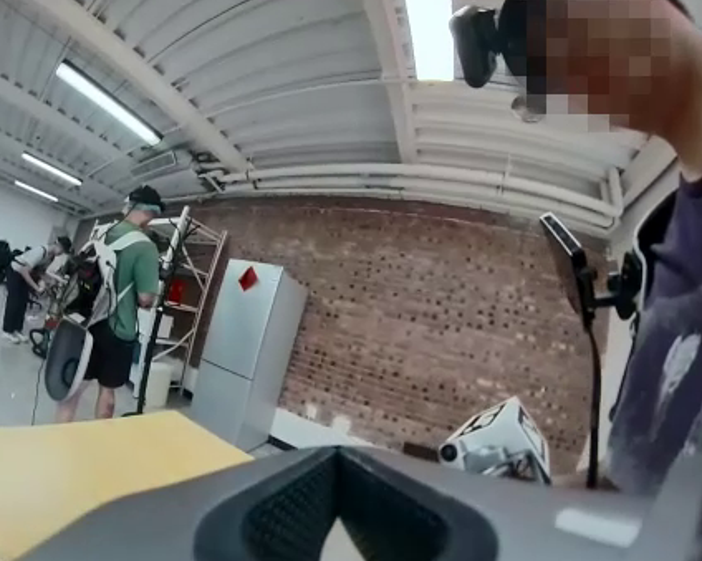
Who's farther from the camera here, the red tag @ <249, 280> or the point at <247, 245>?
The point at <247, 245> is farther.
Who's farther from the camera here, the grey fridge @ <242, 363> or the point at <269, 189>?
The point at <269, 189> is farther.
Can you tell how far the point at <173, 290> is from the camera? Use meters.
I'd say 2.302 meters.
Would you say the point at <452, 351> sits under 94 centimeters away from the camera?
nope
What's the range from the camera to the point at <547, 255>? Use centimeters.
Maybe 185.7 centimeters.
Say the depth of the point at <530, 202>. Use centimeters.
175.0 centimeters from the camera.
